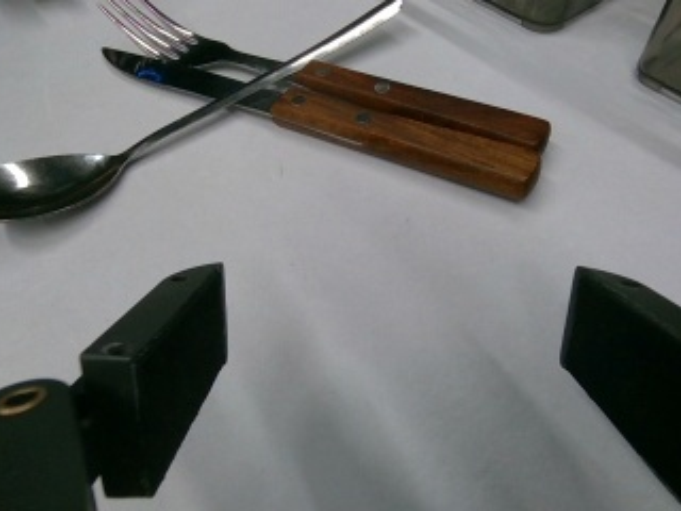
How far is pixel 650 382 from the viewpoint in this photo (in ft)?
0.231

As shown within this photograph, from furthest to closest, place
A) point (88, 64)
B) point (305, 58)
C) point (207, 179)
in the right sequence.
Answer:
point (88, 64) → point (305, 58) → point (207, 179)

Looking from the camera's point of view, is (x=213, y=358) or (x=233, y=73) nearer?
(x=213, y=358)

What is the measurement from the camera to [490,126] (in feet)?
0.499

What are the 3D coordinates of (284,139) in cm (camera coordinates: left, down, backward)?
(2.1, -4.3, -17.3)

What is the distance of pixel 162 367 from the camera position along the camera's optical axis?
2.54 inches

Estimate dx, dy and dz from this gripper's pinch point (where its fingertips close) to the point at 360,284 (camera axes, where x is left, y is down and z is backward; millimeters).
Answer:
(5, 2, -22)

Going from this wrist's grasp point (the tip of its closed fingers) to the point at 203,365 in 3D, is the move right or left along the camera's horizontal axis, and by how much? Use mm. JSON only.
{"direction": "left", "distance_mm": 34}

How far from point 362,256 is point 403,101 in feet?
0.205

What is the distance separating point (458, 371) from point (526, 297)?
0.097 feet

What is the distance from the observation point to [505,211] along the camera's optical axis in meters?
0.143

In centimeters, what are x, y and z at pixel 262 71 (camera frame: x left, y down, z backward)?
(3.3, -7.8, -19.5)

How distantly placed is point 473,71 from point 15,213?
0.173 metres

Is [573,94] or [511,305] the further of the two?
[573,94]

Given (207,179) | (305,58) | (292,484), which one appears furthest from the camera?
(305,58)

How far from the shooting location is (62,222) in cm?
16.1

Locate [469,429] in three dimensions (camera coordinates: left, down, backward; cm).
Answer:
(-3.0, 4.1, -10.8)

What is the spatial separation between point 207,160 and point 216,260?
0.153 ft

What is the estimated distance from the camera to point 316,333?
0.414ft

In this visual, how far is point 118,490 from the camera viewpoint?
0.203 ft

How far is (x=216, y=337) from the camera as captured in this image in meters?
0.082

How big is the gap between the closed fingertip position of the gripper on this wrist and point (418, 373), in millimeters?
25

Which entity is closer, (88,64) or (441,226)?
(441,226)

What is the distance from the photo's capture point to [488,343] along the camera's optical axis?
119mm

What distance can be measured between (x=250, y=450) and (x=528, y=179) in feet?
0.358

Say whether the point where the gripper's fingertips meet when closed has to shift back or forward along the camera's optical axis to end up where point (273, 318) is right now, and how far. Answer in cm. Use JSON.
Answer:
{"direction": "forward", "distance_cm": 1.8}

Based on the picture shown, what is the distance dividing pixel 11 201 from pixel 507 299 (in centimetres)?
15.9
